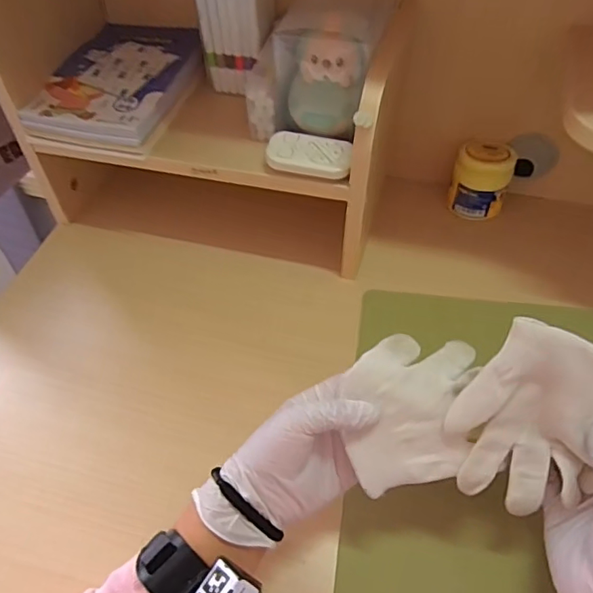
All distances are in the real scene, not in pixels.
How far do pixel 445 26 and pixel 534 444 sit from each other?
1.326 feet

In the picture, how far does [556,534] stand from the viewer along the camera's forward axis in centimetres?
34.4

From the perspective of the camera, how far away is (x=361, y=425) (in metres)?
0.348

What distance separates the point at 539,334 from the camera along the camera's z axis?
34.0cm

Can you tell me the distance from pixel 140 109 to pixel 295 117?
0.154 m

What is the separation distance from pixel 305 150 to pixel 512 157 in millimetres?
247

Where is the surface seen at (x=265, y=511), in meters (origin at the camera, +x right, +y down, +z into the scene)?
(-0.021, 0.144, 0.345)

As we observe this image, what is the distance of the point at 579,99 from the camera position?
0.445 metres

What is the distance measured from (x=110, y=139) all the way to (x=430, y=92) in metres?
0.333

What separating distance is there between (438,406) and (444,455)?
0.035 m

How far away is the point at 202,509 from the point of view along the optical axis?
34.1 centimetres

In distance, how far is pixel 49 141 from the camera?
1.856ft

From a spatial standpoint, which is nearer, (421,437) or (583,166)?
(421,437)

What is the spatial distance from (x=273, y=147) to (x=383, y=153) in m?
0.187

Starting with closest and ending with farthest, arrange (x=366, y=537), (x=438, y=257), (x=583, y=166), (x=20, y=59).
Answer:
(x=366, y=537) → (x=20, y=59) → (x=583, y=166) → (x=438, y=257)

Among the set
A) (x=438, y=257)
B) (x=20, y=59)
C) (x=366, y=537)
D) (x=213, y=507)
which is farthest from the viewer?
(x=438, y=257)

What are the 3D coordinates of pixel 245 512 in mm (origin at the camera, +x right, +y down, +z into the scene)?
(-33, 143, 341)

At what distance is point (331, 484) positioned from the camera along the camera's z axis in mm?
369

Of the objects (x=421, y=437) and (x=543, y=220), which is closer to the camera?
(x=421, y=437)

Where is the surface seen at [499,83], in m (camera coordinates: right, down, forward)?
(0.206, -0.214, 0.574)

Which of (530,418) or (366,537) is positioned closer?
(530,418)

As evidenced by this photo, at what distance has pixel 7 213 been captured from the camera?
100.5 centimetres

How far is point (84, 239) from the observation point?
603mm
